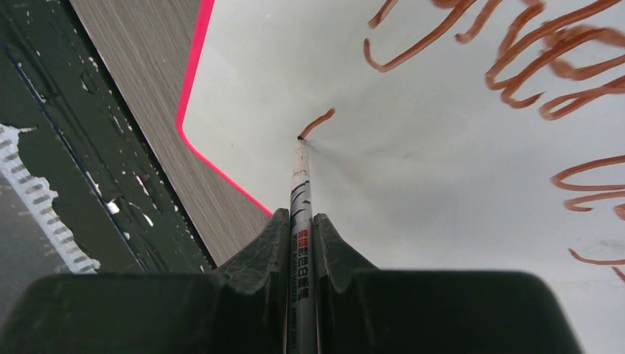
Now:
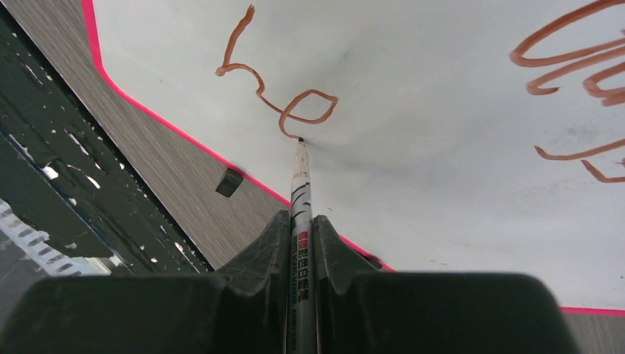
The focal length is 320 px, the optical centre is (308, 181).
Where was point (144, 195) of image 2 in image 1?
[191, 236]
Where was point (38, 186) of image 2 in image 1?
[100, 219]
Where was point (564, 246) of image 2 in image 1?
[595, 338]
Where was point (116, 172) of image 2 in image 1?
[169, 213]
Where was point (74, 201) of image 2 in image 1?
[127, 235]
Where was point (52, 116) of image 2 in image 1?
[125, 159]
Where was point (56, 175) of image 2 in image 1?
[117, 210]
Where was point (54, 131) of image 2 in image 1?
[124, 172]
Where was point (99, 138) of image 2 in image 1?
[161, 182]
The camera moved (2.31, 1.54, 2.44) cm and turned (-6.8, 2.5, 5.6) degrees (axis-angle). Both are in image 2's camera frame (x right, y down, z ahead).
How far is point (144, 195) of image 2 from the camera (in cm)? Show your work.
In image 1: (191, 236)
Lens distortion: small
Without the rotation = (191, 236) rotated by (6.8, -2.5, -5.6) degrees = (181, 210)
Parallax in x = 181 − 144 = 37 px
Pixels from centre = 181 − 308 = -127 px
Depth = (focal length × move right − pixels from centre × move ahead) / parallax = (320 × 2.31 − (-127) × 2.44) / 37 = (739.2 − (-309.88)) / 37 = 1049.08 / 37 = 28.4 cm
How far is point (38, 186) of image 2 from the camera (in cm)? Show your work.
In image 1: (100, 219)
Lens distortion: small
Without the rotation = (100, 219) rotated by (6.8, -2.5, -5.6) degrees = (85, 203)
Parallax in x = 85 − 38 = 47 px
Pixels from centre = 85 − 308 = -223 px
Depth = (focal length × move right − pixels from centre × move ahead) / parallax = (320 × 2.31 − (-223) × 2.44) / 47 = (739.2 − (-544.12)) / 47 = 1283.32 / 47 = 27.3 cm
